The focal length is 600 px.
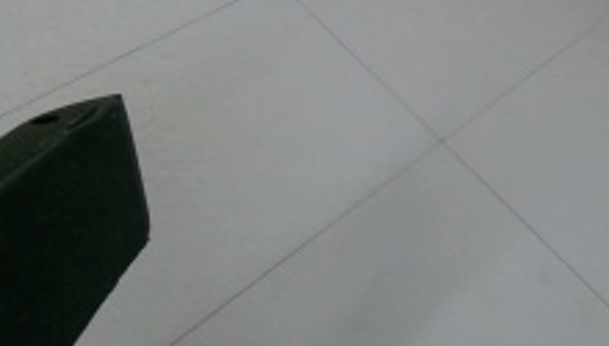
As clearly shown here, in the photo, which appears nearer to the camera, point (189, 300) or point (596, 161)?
point (189, 300)

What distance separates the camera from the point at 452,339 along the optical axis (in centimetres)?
17.2

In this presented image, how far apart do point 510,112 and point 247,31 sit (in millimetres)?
101

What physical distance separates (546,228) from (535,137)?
36 millimetres

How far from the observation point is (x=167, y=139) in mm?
203

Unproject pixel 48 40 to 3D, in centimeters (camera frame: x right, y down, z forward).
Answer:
(-8.6, -4.6, 22.1)

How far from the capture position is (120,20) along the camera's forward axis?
0.742 feet

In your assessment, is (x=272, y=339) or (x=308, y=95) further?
(x=308, y=95)

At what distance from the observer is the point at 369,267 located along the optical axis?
0.601 ft

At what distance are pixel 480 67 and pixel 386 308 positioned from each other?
102 mm

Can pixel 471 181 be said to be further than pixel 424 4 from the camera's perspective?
No

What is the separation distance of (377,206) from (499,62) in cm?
8.1

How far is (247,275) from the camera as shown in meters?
0.181

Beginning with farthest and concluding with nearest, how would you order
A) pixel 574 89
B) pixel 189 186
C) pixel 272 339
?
pixel 574 89
pixel 189 186
pixel 272 339

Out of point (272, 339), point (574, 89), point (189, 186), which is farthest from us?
point (574, 89)

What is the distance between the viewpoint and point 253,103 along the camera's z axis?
0.211 m

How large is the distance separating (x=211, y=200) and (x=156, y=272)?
0.089ft

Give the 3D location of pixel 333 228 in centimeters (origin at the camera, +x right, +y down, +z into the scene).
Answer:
(1.0, 1.7, 18.9)

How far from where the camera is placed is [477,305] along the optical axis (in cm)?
17.7

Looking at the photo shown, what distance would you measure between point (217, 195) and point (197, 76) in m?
0.047

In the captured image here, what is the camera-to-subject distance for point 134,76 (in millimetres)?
214

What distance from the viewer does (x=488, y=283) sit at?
0.181 meters

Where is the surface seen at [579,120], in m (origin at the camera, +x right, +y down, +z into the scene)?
(0.103, -0.020, 0.213)
